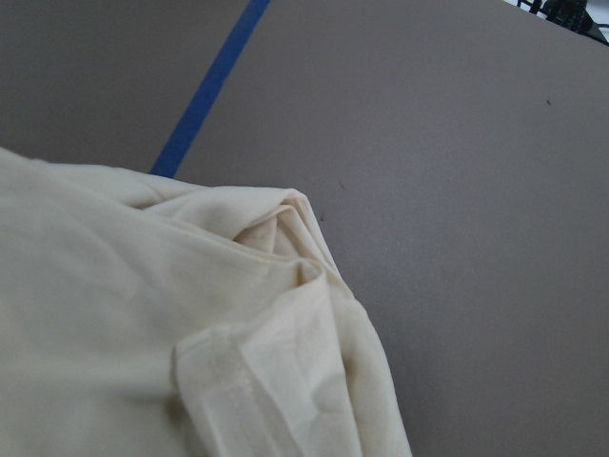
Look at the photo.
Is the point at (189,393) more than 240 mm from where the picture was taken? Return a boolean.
False
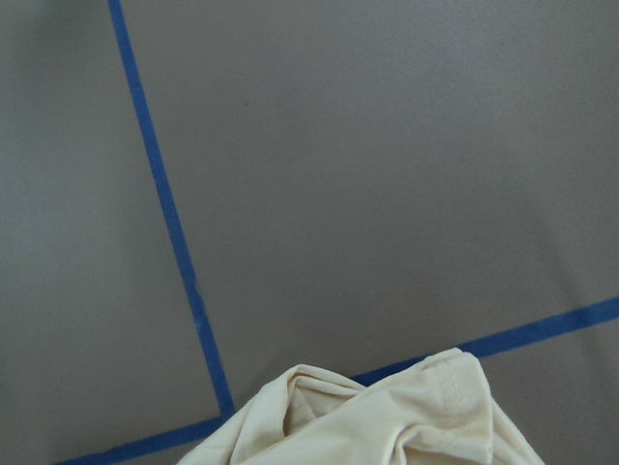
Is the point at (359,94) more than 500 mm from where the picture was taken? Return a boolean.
False
